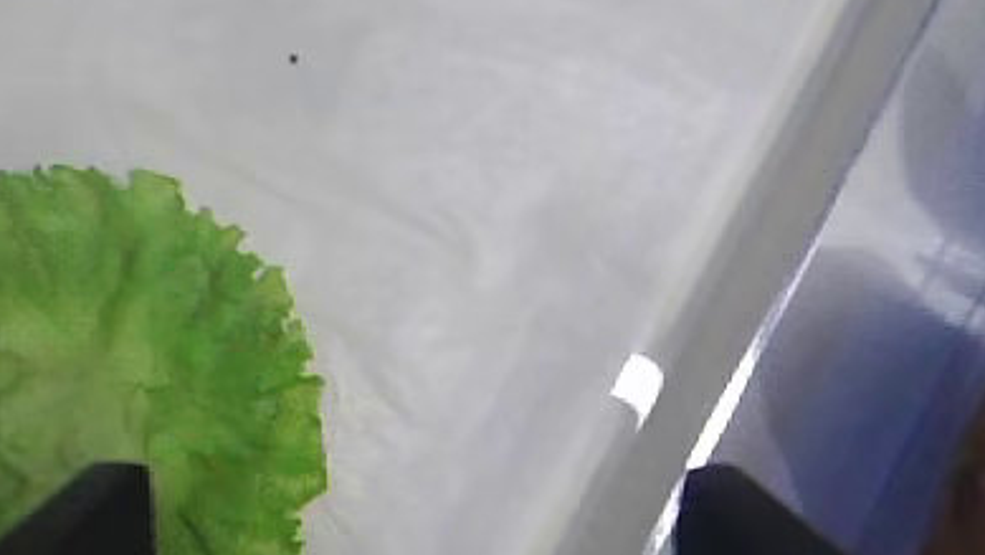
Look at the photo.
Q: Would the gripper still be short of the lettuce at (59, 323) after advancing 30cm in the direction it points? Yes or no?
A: No
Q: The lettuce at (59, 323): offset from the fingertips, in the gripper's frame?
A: Shift 0.078m left, 0.041m down and 0.142m forward.
